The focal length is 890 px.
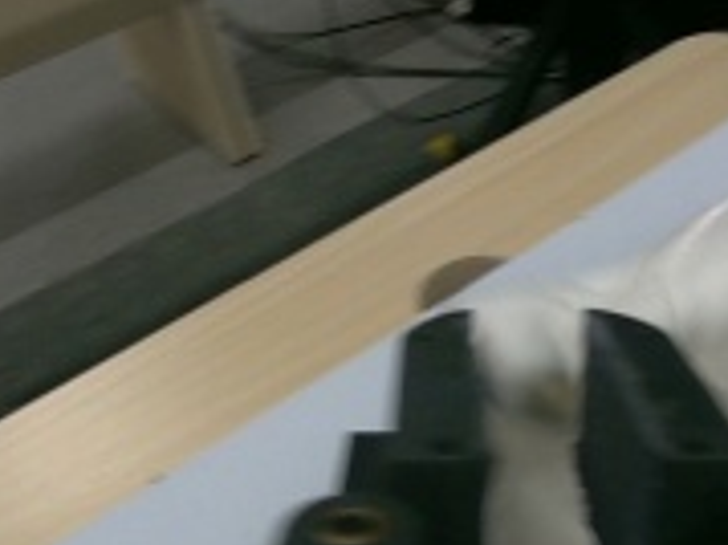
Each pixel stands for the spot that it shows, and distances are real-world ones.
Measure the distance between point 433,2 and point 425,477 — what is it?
211.0 cm

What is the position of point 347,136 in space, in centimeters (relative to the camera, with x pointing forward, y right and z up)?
(179.6, -2.8, 27.0)

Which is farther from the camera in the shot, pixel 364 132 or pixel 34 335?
pixel 364 132

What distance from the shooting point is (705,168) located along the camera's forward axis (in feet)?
1.264

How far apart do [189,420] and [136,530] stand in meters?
0.063

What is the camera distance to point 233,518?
0.296 metres

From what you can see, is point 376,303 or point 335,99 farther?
point 335,99

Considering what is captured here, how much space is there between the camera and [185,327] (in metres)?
0.407

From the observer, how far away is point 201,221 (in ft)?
5.491

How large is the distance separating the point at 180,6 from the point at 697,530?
1618mm

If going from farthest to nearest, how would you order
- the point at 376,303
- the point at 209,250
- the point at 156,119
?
1. the point at 156,119
2. the point at 209,250
3. the point at 376,303

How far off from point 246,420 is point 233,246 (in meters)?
1.270

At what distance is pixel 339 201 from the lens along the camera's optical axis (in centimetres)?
163.6

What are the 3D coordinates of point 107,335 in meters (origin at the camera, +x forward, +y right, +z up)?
(1.483, -0.412, -0.105)

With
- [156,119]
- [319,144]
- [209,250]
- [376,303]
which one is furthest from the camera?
[156,119]

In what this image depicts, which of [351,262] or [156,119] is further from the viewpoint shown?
[156,119]

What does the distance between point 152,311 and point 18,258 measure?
14.19 inches

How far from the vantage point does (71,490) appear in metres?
0.343

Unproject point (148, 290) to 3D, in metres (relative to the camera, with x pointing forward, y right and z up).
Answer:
(1.549, -0.362, -0.033)

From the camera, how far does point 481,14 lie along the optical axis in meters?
1.454

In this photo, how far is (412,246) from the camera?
0.415 metres

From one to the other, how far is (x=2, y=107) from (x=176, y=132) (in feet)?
1.736

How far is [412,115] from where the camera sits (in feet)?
5.930
